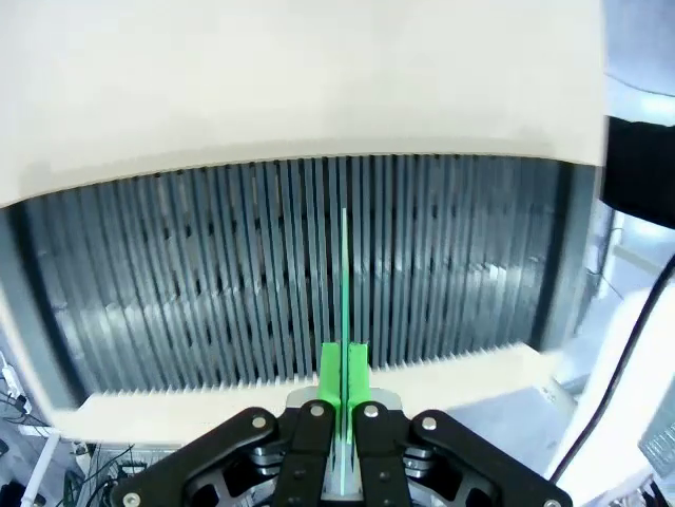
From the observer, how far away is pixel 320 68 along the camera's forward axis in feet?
0.77

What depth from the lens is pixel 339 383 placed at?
0.12 m

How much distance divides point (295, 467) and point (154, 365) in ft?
0.78

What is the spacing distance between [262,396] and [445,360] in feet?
0.58

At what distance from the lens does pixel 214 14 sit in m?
0.21

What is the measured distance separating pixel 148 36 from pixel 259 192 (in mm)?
141

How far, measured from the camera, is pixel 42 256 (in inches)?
8.58

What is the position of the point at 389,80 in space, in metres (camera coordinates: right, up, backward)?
(0.037, 0.130, -0.245)

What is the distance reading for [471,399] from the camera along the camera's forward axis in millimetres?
384

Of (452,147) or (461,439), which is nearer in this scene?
(461,439)

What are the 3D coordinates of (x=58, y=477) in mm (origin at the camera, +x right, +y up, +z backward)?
(-1543, -1187, -1407)

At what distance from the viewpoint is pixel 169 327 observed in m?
0.26

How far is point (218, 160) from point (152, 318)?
0.416ft

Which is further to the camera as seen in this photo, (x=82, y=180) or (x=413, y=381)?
(x=413, y=381)

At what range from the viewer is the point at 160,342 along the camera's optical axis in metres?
0.27

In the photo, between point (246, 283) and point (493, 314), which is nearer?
point (246, 283)

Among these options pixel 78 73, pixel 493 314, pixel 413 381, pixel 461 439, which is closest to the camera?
pixel 461 439

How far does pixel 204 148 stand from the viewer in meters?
0.24

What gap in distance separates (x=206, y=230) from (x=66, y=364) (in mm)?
170

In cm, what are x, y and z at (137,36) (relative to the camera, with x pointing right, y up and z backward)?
(-13.8, 15.7, -20.0)

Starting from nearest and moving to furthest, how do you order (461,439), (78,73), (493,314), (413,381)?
(461,439) → (78,73) → (493,314) → (413,381)

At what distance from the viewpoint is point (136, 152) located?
232mm

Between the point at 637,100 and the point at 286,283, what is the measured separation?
1.87 metres
